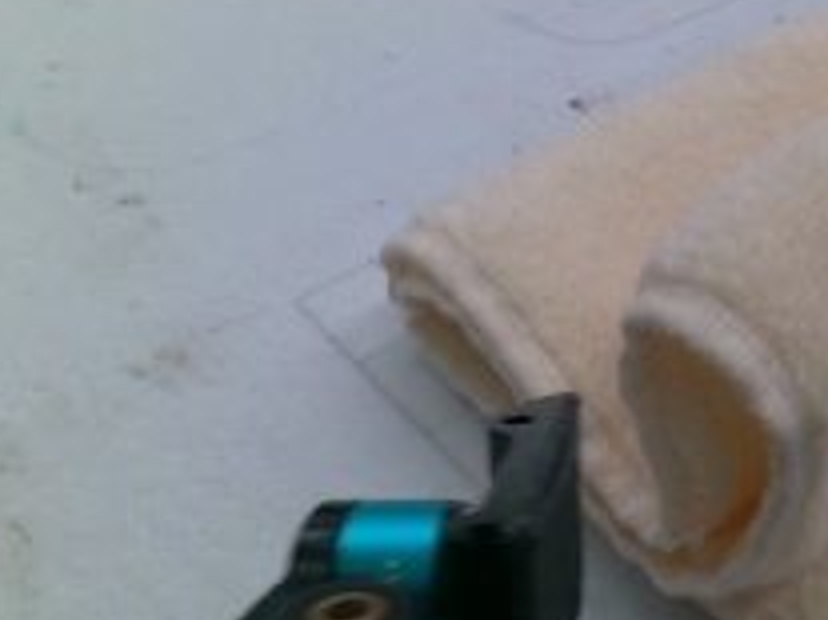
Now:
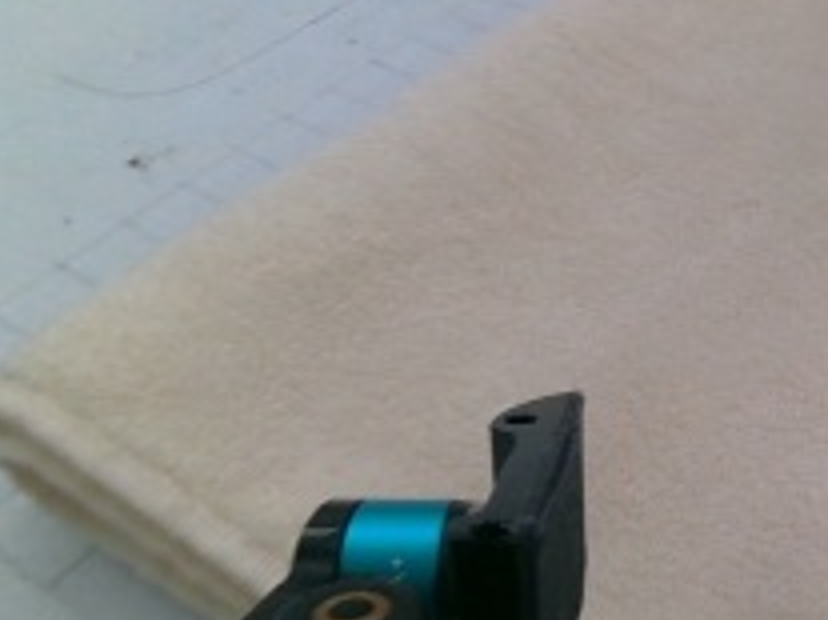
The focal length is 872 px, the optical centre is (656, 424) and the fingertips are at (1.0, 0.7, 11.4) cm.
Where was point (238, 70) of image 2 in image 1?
[669, 31]
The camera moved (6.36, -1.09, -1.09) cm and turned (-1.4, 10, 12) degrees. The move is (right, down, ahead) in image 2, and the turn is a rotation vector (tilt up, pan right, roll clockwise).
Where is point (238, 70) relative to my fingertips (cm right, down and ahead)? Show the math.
Same point in image 1: (669, 31)
Lens distortion: small
Without the rotation = (669, 31) rotated by (1.4, -10, -12) degrees = (428, 19)
Disparity in x = 428 - 238 = 190 px
Pixels from centre = 428 - 656 = -228 px
Depth = (focal length * move right - pixels from centre * move ahead) / disparity = (872 * 6.36 - (-228) * (-1.09)) / 190 = (5545.92 - 248.52) / 190 = 5297.4 / 190 = 27.9 cm
Right of the camera ~ -13.5 cm
Down from the camera ~ -11.5 cm
Offset = (right, down, depth) - fingertips = (-13.5, -11.5, 27.9) - (1.0, 0.7, 11.4) = (-14.5, -12.2, 16.5) cm
Between the fingers? no
